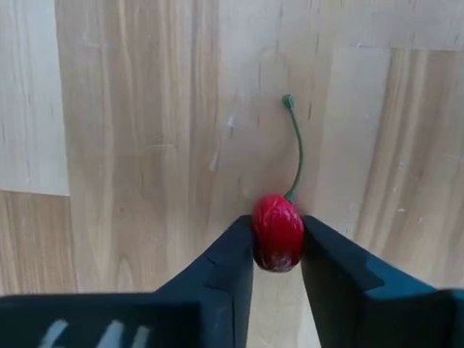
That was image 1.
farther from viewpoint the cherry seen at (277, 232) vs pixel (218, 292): the cherry seen at (277, 232)
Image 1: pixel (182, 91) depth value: 11cm
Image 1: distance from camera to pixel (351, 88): 10cm
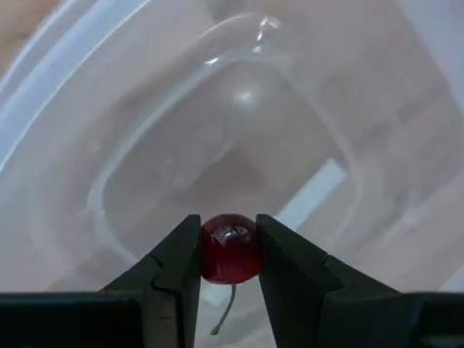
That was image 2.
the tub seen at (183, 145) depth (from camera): 13cm
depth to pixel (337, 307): 6cm
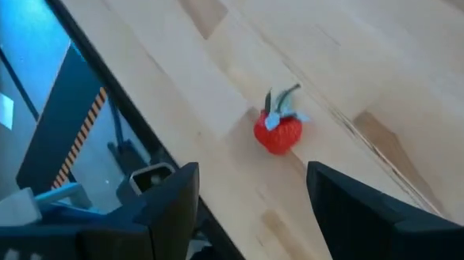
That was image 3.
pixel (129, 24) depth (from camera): 28cm
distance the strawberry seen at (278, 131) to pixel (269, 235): 10cm
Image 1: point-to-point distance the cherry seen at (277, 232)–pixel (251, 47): 6cm
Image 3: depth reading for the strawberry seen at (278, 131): 17cm
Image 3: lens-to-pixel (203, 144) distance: 24cm
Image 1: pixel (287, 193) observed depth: 11cm
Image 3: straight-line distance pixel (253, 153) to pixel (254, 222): 6cm
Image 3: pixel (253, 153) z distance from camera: 22cm
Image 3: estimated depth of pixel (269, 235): 22cm
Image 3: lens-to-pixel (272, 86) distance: 21cm
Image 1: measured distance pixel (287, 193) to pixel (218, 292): 6cm
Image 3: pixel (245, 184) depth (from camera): 22cm
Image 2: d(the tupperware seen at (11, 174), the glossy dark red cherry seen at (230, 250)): 9cm
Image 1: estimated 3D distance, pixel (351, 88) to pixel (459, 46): 4cm
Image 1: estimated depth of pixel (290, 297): 12cm
